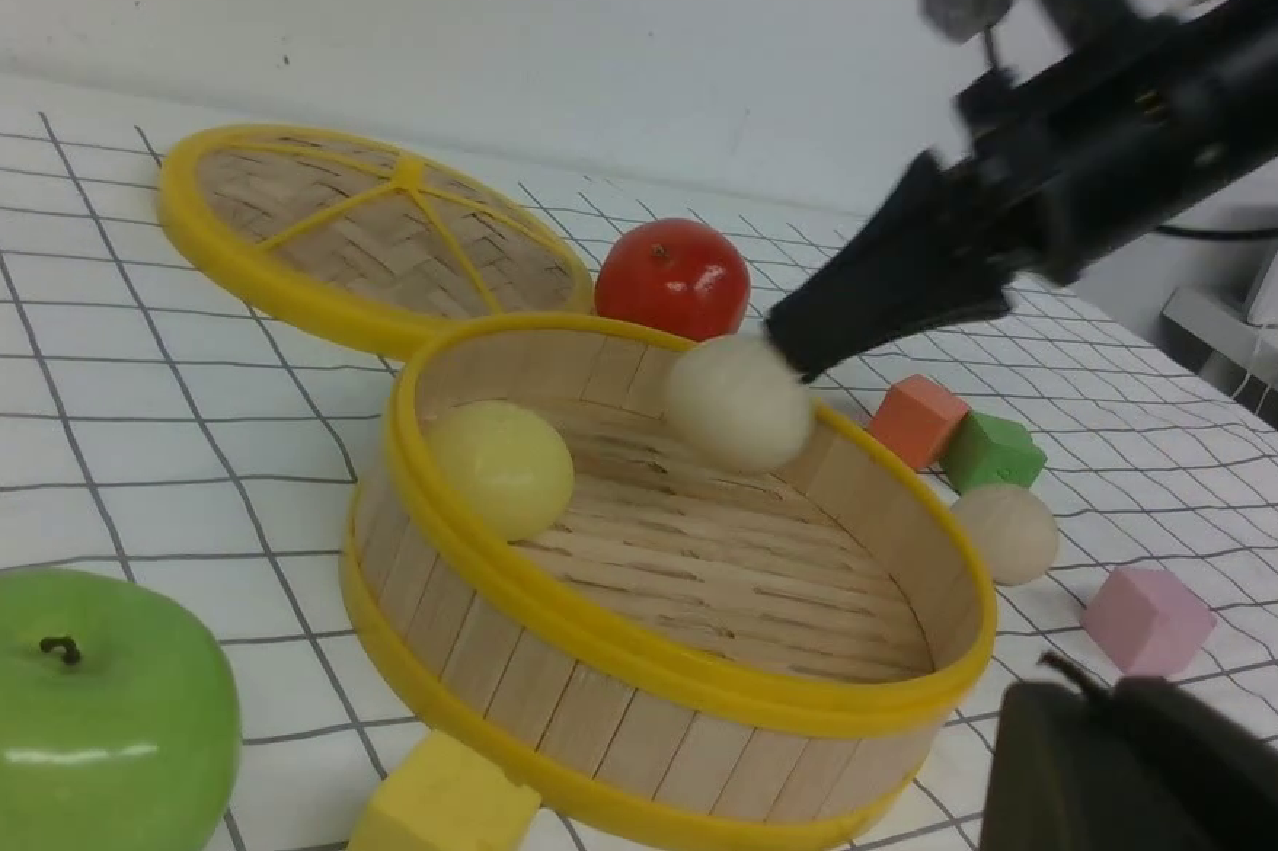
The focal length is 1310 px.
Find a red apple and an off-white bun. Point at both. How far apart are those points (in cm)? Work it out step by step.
Red apple: pixel (674, 280), depth: about 63.1 cm
Off-white bun: pixel (737, 410), depth: about 48.1 cm
Gap across the image: about 6.8 cm
Depth gap = 63.1 - 48.1 = 15.0 cm
Distance = sqrt(gap across the image^2 + depth gap^2) = sqrt(6.8^2 + 15.0^2) = 16.5 cm
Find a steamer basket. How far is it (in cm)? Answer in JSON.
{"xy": [665, 694], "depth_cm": 35.9}
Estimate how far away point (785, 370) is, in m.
0.480
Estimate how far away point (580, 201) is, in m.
0.846
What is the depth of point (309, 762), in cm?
36.5
